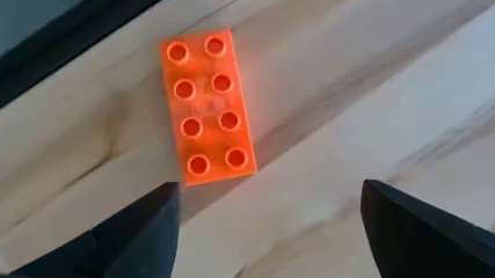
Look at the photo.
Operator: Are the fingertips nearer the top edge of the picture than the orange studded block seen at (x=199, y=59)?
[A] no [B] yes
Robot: A
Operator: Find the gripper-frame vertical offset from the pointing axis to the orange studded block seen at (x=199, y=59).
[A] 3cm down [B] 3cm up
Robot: B
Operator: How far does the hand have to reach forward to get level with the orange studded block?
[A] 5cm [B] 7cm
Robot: B
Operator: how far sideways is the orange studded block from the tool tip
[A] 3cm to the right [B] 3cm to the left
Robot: B
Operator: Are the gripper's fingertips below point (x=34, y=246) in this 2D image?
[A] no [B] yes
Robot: A
